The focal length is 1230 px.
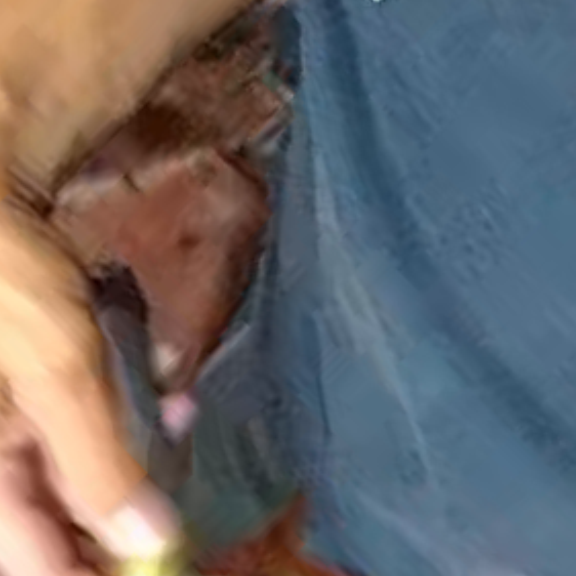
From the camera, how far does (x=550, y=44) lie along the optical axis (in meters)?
0.251

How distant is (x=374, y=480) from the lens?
373mm

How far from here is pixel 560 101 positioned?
0.258 metres

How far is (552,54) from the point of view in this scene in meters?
0.252

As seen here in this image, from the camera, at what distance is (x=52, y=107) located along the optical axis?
0.372 meters

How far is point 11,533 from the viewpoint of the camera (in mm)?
337

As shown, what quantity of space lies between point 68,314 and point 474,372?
0.362 ft

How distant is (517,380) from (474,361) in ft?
0.041

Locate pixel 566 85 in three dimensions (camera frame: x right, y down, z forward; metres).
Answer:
(0.055, -0.039, 0.253)

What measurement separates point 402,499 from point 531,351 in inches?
3.15

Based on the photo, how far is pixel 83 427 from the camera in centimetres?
33.5

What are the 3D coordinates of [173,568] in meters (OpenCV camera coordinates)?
(-0.033, 0.080, 0.345)

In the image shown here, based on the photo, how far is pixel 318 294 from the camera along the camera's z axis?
0.353 m

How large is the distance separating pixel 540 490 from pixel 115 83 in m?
0.180

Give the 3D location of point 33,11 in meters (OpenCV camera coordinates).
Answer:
(-0.074, -0.079, 0.367)

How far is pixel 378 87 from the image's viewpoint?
0.312 metres
